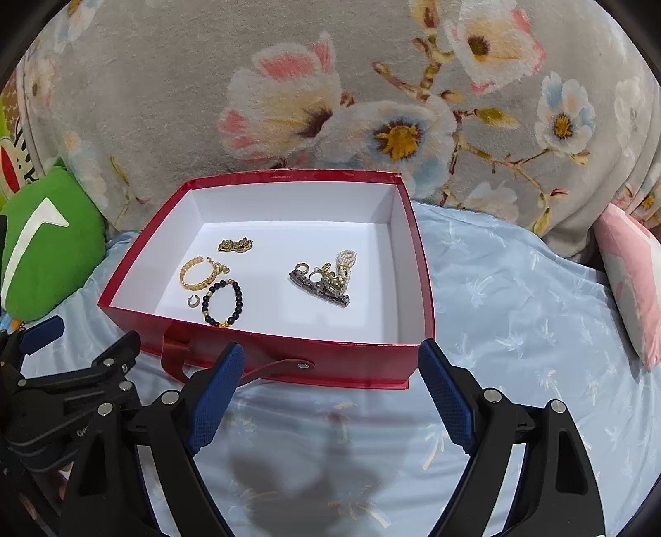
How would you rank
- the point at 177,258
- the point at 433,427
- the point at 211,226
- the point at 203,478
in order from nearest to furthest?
the point at 203,478 → the point at 433,427 → the point at 177,258 → the point at 211,226

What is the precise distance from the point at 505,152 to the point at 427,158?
14.2 cm

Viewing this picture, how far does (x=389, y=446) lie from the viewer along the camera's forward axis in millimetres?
186

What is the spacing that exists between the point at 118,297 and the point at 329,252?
11.08 inches

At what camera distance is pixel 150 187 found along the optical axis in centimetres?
35.1

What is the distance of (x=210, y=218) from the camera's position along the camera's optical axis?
1.305 feet

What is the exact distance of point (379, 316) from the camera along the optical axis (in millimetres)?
284

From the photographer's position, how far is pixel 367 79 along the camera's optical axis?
255mm

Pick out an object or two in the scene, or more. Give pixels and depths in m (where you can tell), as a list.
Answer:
- grey floral blanket (330, 82): 0.259 m
- gold brooch (236, 244): 0.354 m
- dark hair clip (326, 279): 0.315 m
- green plush cushion (46, 243)
- pink pillow (632, 272)
- black bead bracelet (222, 303)

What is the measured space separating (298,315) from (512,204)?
0.43 metres

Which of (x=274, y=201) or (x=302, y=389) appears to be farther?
(x=274, y=201)

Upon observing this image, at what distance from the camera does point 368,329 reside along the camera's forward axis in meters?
0.27

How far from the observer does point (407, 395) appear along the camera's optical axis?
22.4 centimetres

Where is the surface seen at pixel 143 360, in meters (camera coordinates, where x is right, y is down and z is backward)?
(-0.228, 0.101, -0.235)

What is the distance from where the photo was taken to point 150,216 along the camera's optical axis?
400 millimetres

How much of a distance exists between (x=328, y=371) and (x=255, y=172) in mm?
282

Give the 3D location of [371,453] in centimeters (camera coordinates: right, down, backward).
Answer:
(3.3, 15.2, -18.1)

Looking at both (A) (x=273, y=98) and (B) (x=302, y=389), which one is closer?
(B) (x=302, y=389)
